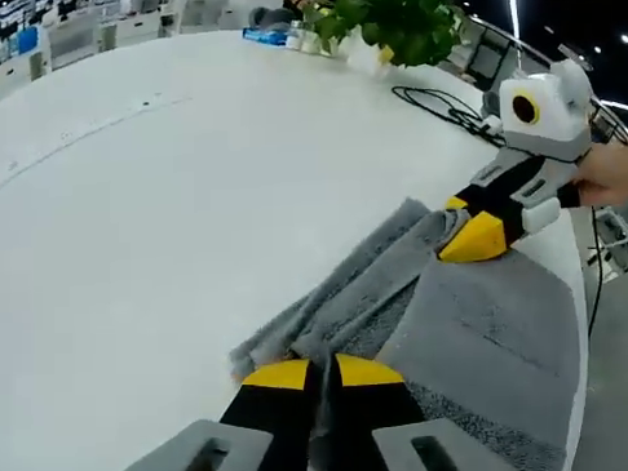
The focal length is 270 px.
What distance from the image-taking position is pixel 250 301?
0.14 metres

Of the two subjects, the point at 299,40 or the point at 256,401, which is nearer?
the point at 256,401

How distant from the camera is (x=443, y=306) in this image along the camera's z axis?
0.14 m

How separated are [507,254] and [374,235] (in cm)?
11.0

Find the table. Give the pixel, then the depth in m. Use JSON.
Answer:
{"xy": [124, 230], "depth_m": 0.154}

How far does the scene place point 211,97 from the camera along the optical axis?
1.023 feet

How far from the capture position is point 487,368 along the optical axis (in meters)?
0.11

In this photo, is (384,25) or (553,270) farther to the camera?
(384,25)

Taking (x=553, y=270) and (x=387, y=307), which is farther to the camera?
(x=553, y=270)

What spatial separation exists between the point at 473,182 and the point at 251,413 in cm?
22.1

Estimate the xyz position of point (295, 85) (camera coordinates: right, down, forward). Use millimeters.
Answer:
(-34, -242, 395)

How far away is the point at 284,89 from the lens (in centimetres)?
37.4

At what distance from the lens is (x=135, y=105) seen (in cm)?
27.4

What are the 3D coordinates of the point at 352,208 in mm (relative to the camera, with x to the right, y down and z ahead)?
(30, -21, 213)

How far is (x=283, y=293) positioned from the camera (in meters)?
0.15

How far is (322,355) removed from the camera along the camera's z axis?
11.3 centimetres

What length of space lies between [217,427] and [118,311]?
0.345ft

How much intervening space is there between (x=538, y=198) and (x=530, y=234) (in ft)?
0.09
